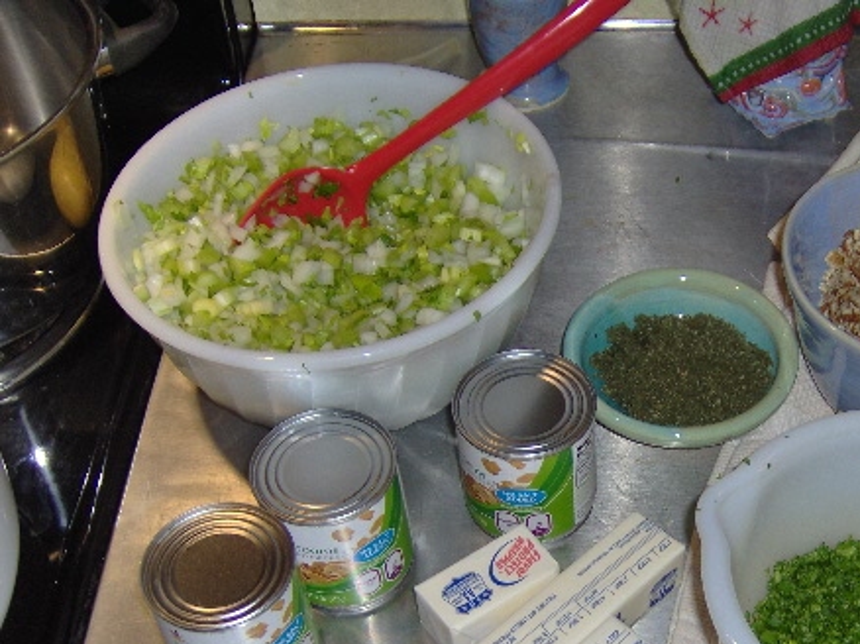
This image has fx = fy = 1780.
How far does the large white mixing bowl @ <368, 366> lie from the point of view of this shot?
34.2 inches
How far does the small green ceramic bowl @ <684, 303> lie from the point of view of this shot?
39.8 inches
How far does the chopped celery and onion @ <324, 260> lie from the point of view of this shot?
37.4 inches
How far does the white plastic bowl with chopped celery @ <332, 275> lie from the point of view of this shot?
37.3 inches
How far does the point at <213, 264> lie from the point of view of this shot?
36.6 inches
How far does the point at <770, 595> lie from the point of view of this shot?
34.4 inches
